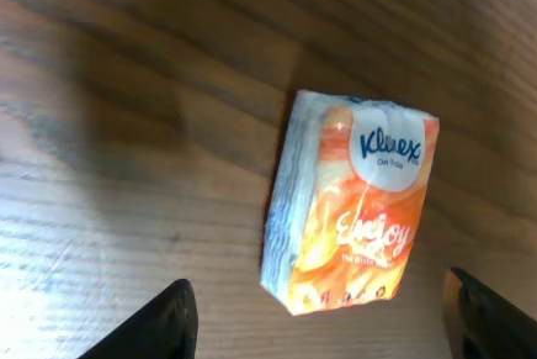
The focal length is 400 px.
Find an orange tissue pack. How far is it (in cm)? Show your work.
Position in the image: (360, 142)
Edges: (325, 309), (367, 100)
Size in pixels = √((367 - 325)² + (309 - 100)²) = 213 px
Real size ≈ 7.2 cm
Distance = focal length × real size / size in pixels = 400 × 7.2 / 213 = 13.5 cm
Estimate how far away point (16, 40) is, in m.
0.104
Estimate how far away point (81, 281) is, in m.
0.126
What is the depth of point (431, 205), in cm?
19.6
